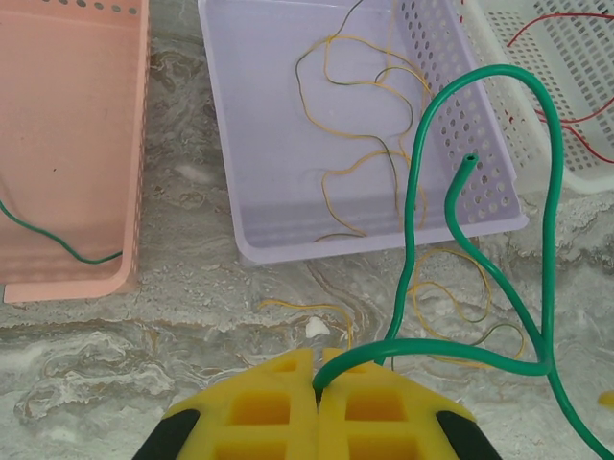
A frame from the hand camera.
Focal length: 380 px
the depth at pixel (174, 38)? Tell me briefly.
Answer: About 388 millimetres.
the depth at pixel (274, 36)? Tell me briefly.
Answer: About 416 millimetres.
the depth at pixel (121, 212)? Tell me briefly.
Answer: About 316 millimetres.
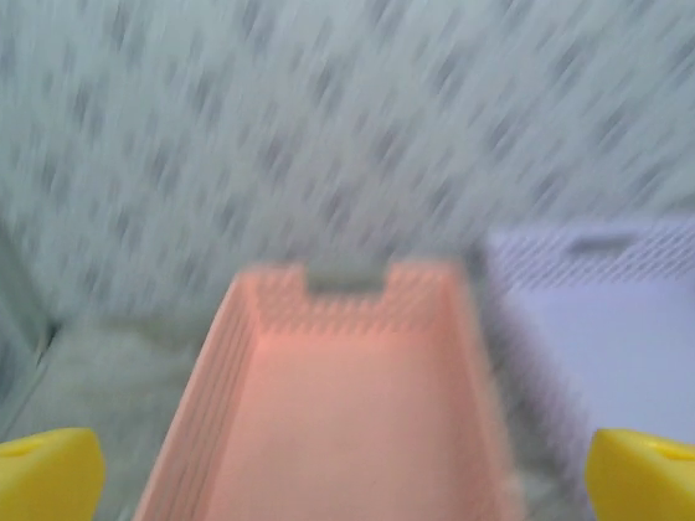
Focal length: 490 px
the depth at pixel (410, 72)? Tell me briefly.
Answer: About 467 millimetres.
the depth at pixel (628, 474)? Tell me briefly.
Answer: About 81 millimetres.
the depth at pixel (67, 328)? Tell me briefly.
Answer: About 563 millimetres.
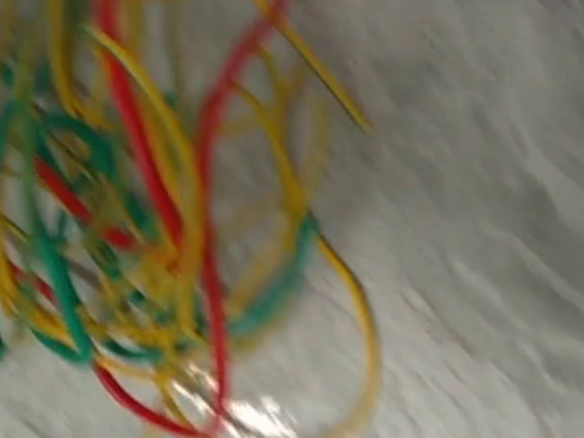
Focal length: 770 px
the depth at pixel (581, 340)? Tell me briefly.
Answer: About 147 millimetres.
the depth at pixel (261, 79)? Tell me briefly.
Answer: About 171 millimetres.
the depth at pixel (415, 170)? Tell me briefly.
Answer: About 158 millimetres.
